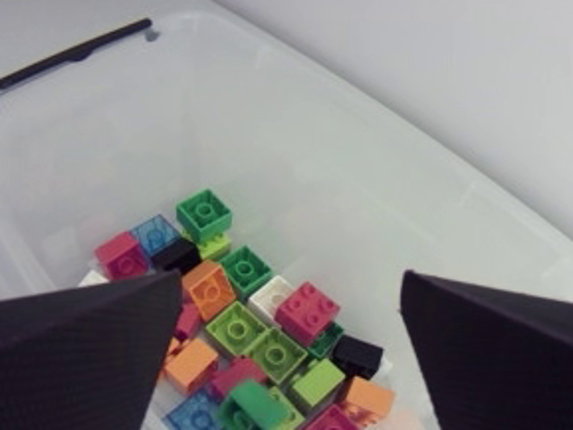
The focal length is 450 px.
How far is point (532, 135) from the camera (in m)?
0.439
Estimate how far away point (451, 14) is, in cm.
44.6
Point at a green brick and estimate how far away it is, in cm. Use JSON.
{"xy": [203, 215], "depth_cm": 34.3}
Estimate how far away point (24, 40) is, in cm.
54.9
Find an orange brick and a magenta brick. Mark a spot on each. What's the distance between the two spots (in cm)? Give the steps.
Orange brick: at (207, 286), depth: about 30.7 cm
Magenta brick: at (308, 310), depth: about 29.0 cm
Offset across the image: about 7.2 cm
Depth offset = 30.7 - 29.0 = 1.7 cm
Total distance = sqrt(offset across the image^2 + depth offset^2) = sqrt(7.2^2 + 1.7^2) = 7.4 cm
